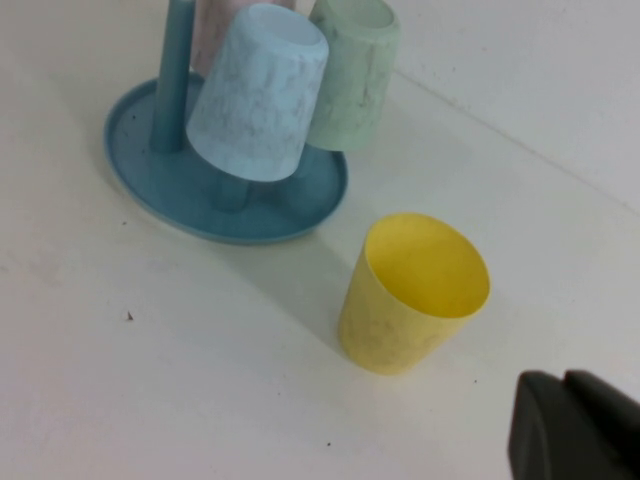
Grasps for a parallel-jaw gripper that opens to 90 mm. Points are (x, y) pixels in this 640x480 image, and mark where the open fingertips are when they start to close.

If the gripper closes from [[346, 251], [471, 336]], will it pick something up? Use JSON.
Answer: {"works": true}

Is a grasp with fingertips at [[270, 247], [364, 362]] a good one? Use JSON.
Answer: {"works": false, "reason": "misses"}

